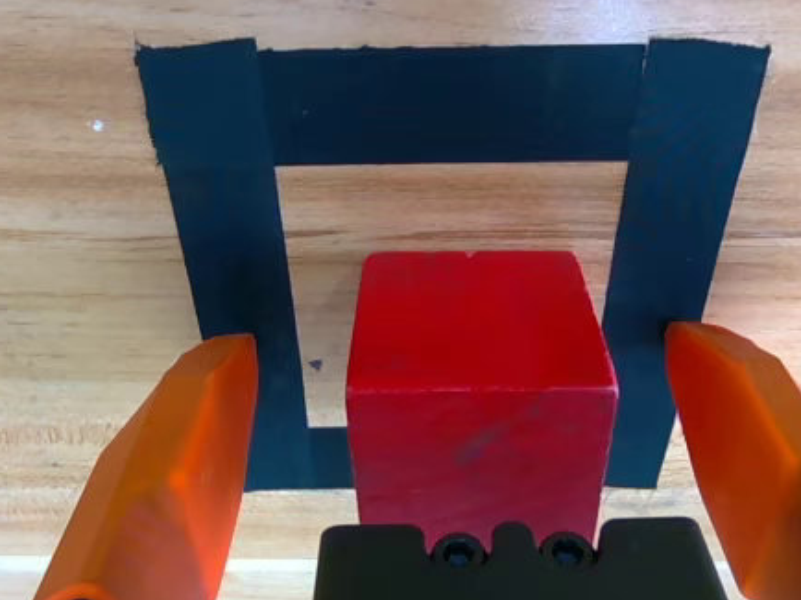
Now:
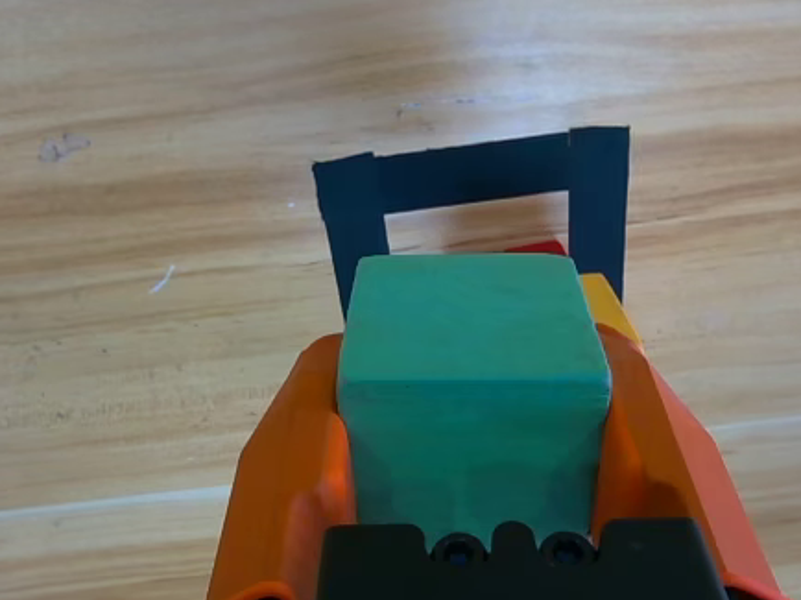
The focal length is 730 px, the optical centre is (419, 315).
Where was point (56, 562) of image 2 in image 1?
out of view
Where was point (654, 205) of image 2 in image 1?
[782, 210]
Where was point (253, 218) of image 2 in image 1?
[29, 144]
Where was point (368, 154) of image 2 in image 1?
[246, 42]
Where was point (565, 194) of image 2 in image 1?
[622, 169]
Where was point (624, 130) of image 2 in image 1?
[759, 53]
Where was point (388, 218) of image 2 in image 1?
[284, 174]
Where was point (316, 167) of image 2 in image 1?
[143, 56]
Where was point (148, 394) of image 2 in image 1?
out of view
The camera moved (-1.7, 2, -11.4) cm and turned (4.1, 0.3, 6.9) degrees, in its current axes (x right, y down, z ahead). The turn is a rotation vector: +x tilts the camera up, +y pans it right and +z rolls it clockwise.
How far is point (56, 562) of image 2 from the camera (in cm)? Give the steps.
Match in image 1: out of view, so can't triangulate
Depth: about 31.6 cm
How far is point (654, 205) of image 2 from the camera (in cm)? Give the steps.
Match in image 1: (782, 210)
Lens distortion: small
Without the rotation = (782, 210) rotated by (-4.1, -0.3, -6.9) degrees = (762, 221)
Shift in x = 762 - 654 = 108 px
Pixels from centre = 762 - 419 = 343 px
Depth = (focal length * move right - pixels from centre * move ahead) / shift = (730 * (-1.7) - 343 * (-11.4)) / 108 = (-1241 - (-3910.2)) / 108 = 2669.2 / 108 = 24.7 cm
